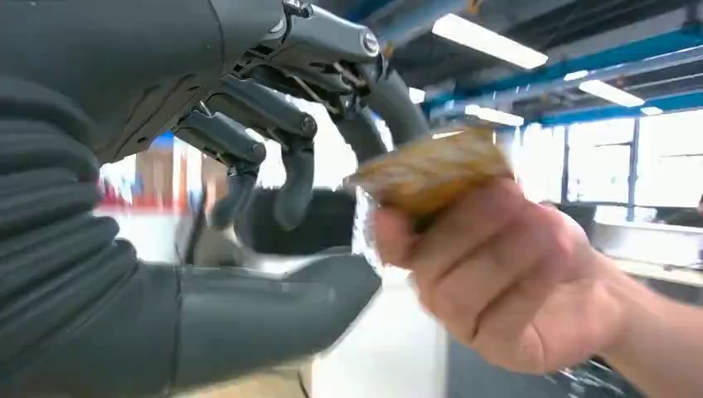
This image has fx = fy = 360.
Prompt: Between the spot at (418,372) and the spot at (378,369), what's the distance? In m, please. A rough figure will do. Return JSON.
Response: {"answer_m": 0.06}

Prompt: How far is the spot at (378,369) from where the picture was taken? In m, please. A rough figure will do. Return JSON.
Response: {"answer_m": 0.46}

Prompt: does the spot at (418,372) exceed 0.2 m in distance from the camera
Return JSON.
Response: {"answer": true}

